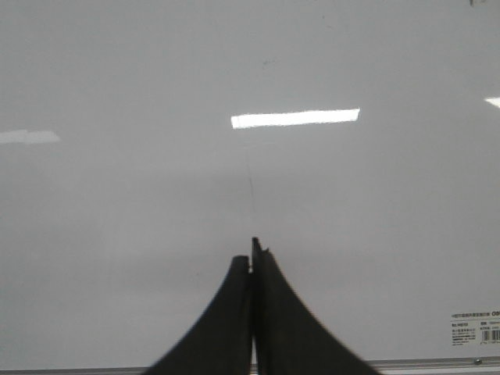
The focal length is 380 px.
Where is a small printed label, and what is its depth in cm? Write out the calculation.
Position in the image: (476, 332)
Endpoints: (475, 312), (476, 344)
Span in pixels = sqrt((476 - 475)^2 + (344 - 312)^2) = 32 px
Actual span ≈ 2.8 cm
Distance = focal length * actual span / span in pixels = 380 * 2.8 / 32 = 33.2 cm
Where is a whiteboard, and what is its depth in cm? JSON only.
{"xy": [118, 235], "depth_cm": 32.3}
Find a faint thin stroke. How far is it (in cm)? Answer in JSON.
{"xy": [251, 183], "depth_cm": 31.2}
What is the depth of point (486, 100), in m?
0.298
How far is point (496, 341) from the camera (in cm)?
32.3
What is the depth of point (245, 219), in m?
0.315
